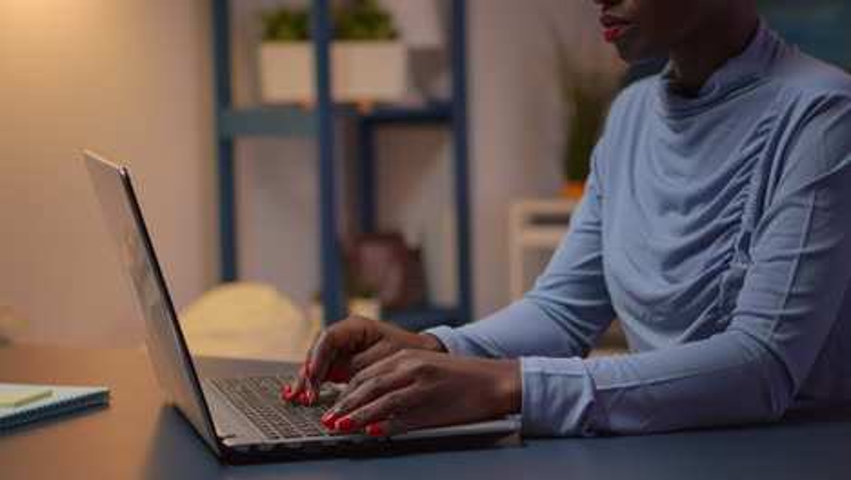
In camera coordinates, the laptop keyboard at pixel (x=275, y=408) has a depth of 223.6 centimetres.
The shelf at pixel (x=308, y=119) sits 422.8 centimetres from the camera.
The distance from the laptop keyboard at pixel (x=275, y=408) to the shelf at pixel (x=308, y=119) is 205.1 centimetres.
